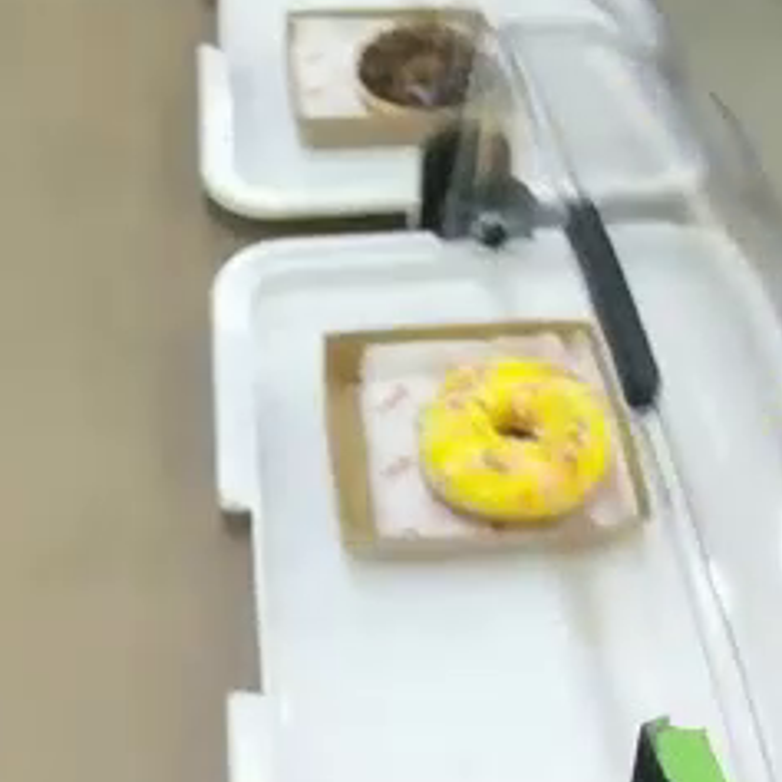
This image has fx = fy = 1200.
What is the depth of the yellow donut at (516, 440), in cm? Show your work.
True size ≈ 9.2 cm
Edge pixels: (420, 442), (612, 442)
Apparent size = 612 - 420 = 192 px
Distance from the camera = focal length · true size / apparent size = 1200 · 9.2 / 192 = 57.5 cm
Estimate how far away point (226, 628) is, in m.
0.535
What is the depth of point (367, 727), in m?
0.488
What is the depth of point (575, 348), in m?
0.599
